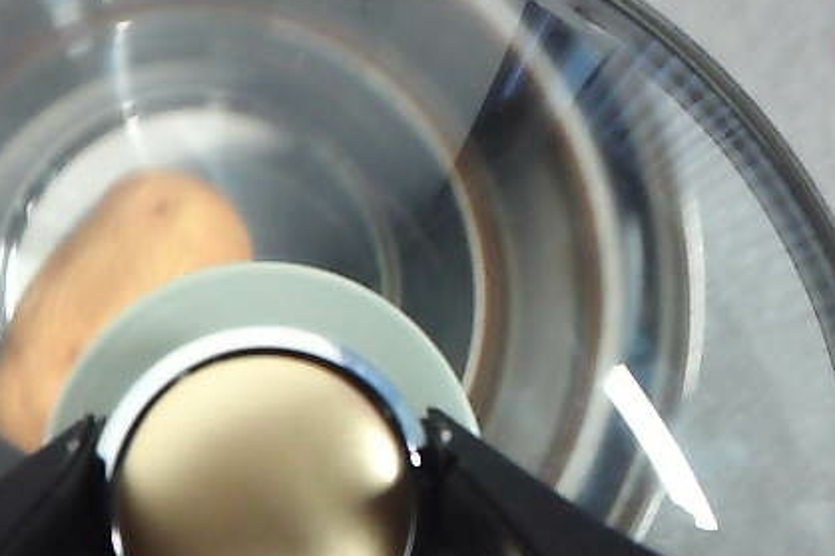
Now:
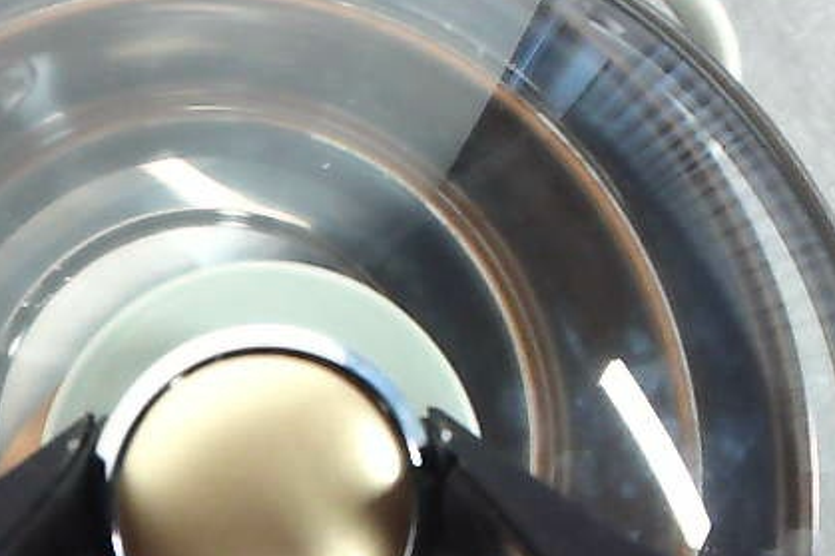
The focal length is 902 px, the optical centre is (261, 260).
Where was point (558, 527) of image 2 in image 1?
on the gripper
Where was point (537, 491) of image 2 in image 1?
on the gripper
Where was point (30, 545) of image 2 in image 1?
on the gripper
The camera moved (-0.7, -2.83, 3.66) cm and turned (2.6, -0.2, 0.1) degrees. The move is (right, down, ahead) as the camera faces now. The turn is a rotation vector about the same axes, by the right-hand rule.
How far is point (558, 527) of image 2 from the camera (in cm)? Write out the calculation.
Match in image 1: it moves with the camera, so can't triangulate
Estimated depth ≈ 10.2 cm
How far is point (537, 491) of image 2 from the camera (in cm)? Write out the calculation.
Match in image 1: it moves with the camera, so can't triangulate
Estimated depth ≈ 11.1 cm
